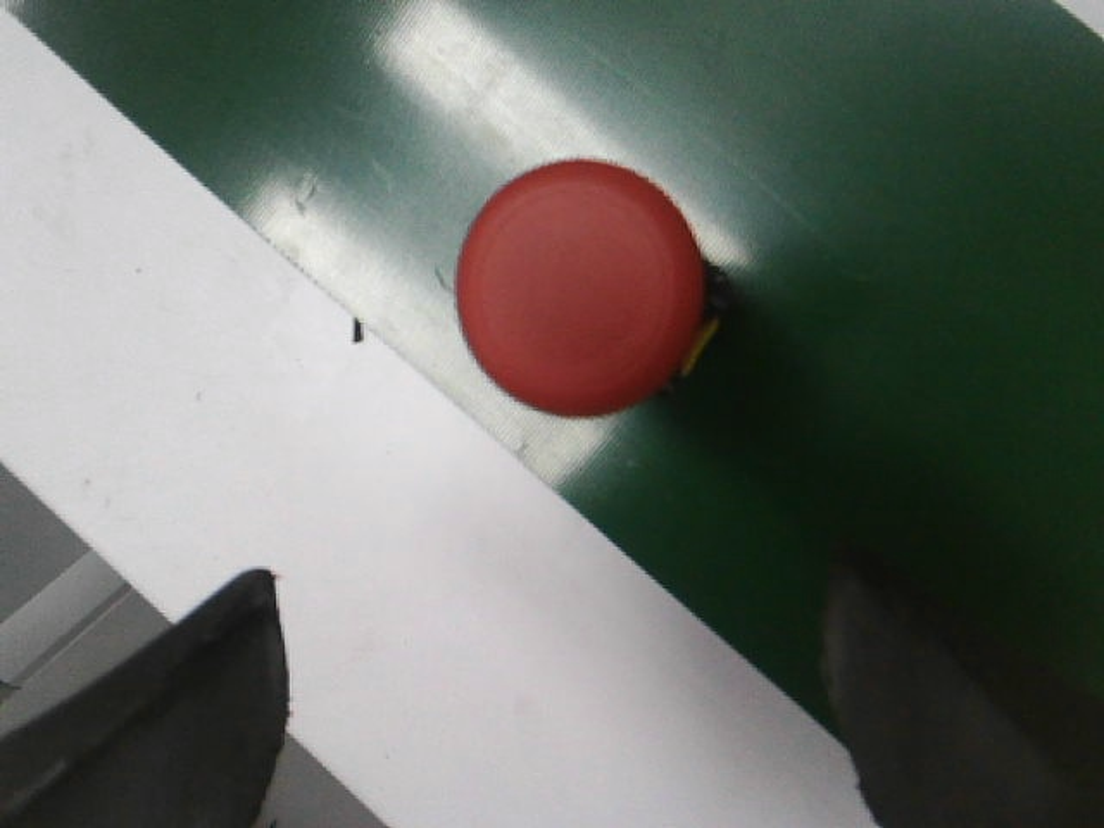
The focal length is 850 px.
1. Tell me the width of the red button near x=580, y=271 in the real world.
26mm
2. Estimate the distance between the camera and the red button near x=580, y=271.
89mm
